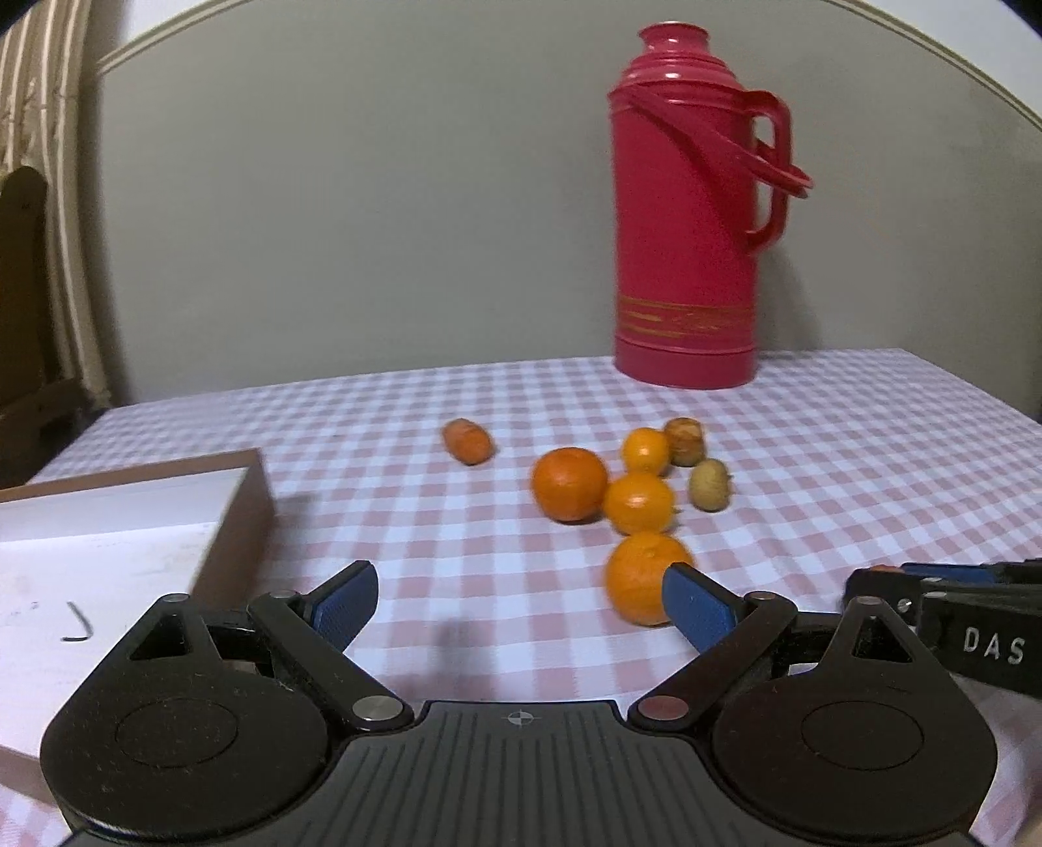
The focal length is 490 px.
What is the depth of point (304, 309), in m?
0.524
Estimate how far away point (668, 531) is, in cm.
24.3
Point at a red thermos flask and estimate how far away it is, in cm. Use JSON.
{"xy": [689, 208], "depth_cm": 36.1}
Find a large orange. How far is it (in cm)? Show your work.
Pixel: (568, 484)
Edges: (529, 486), (608, 486)
Size in pixels = 608 - 529 = 79 px
Actual size ≈ 4.0 cm
Distance = focal length · actual size / size in pixels = 490 · 4.0 / 79 = 24.8 cm
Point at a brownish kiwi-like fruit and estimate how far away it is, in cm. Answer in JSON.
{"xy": [709, 484], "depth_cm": 24.6}
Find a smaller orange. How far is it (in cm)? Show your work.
Pixel: (639, 503)
Edges: (603, 506), (674, 499)
Size in pixels = √((674 - 603)² + (506 - 499)²) = 71 px
Actual size ≈ 3.6 cm
Distance = focal length · actual size / size in pixels = 490 · 3.6 / 71 = 24.8 cm
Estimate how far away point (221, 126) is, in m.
0.415
